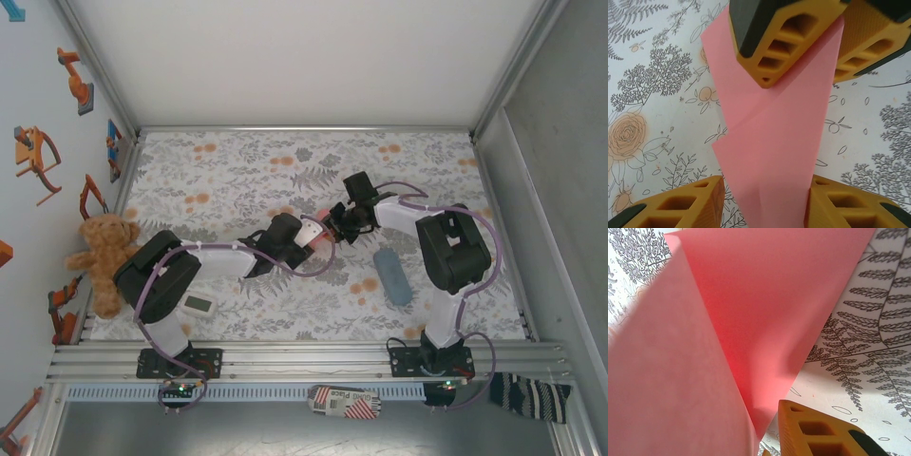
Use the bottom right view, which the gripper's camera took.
### How far is the paper at (764, 308) in front of your fingers, counting only the direction they point? Use a full sentence.
Depth-wise, along the approach, the paper at (764, 308) lies in front of the fingers by 1.2 cm.

### Give the up/down error between the gripper's forward axis and the paper at (764, 308), measured in the wrist camera view. Use a full sentence.
In the end effector frame, the vertical misalignment between the approach axis and the paper at (764, 308) is 4.9 cm up.

